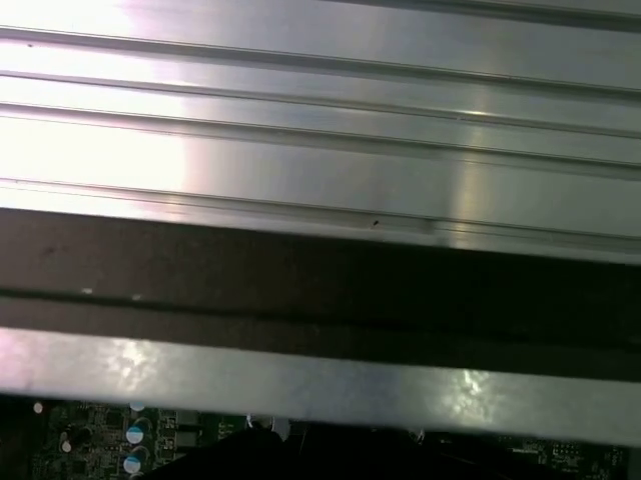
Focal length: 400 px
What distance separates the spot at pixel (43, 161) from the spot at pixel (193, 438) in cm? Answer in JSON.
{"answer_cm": 16}
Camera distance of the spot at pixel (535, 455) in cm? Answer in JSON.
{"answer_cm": 19}
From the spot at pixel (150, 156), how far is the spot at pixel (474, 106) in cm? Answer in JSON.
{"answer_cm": 17}
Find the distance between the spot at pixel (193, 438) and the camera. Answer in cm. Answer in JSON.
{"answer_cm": 19}
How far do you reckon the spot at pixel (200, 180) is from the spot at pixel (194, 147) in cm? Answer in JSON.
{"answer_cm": 2}
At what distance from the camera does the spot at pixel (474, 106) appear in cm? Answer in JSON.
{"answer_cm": 21}
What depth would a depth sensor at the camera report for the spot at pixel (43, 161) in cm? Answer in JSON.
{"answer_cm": 20}
